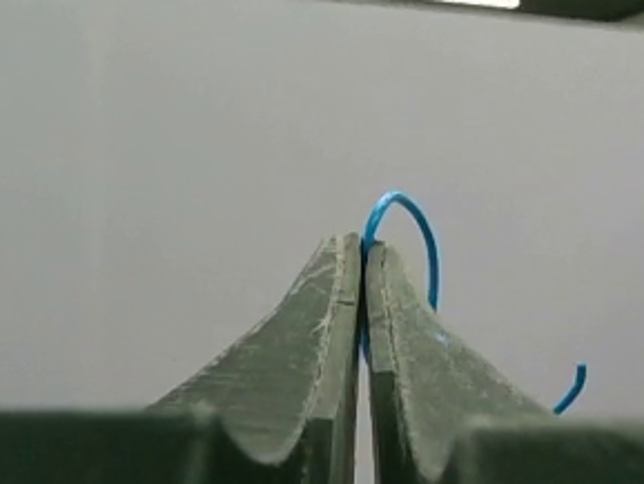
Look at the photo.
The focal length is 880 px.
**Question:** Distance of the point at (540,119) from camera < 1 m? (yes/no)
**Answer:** yes

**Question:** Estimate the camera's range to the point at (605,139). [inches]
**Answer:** 32.8 in

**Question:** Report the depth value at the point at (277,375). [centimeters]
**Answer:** 8.9 cm

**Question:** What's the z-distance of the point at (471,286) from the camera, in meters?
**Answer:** 0.798 m

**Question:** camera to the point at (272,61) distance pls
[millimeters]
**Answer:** 727 mm

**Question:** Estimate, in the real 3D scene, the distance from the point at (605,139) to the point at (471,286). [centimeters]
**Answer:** 20.1 cm

